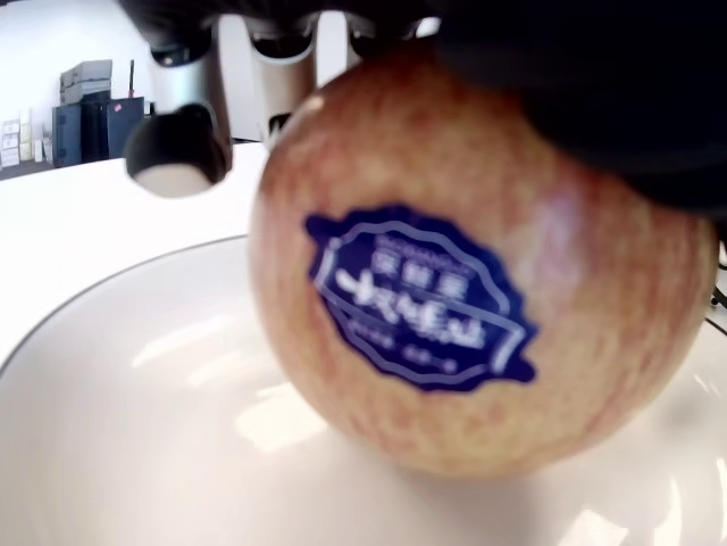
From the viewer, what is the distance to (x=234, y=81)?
4.515 m

